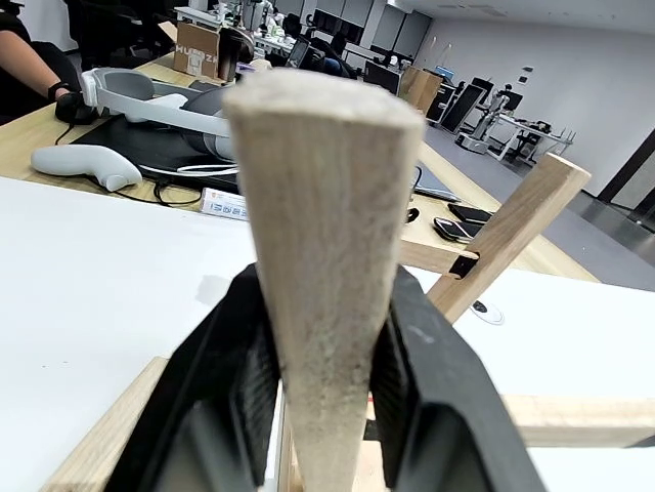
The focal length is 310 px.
> Camera-to-spot at pixel (479, 320) range (mm)? Answer in a sentence.
From where the picture was taken, the spot at pixel (479, 320) is about 437 millimeters away.
> The spot at pixel (569, 175) is how far from the camera (mm)? Answer in a sentence.
The spot at pixel (569, 175) sits 197 millimeters from the camera.
> Which lies at the greater depth: the spot at pixel (93, 333) or the spot at pixel (209, 119)? Answer in a sentence.
Ranking the spot at pixel (93, 333) and the spot at pixel (209, 119) by depth, the farther comes out as the spot at pixel (209, 119).
> Which is the far one, the spot at pixel (92, 194) or the spot at pixel (42, 312)? Answer in a sentence.
Comparing the spot at pixel (92, 194) with the spot at pixel (42, 312), the object at greater depth is the spot at pixel (92, 194).
> How far from the camera would you say the spot at pixel (130, 124) is (mm)? Answer in a sentence.
The range from the camera to the spot at pixel (130, 124) is 545 millimeters.
> Could you tell me how far apart the spot at pixel (93, 333) and the spot at pixel (130, 124) really are (mm)? Answer in a sentence.
Measured in 3D, the distance from the spot at pixel (93, 333) to the spot at pixel (130, 124) is 438 millimeters.
> Distance, the spot at pixel (569, 175) to the spot at pixel (479, 320) (mm)? Answer in a sentence.
The 3D distance between the spot at pixel (569, 175) and the spot at pixel (479, 320) comes to 286 millimeters.
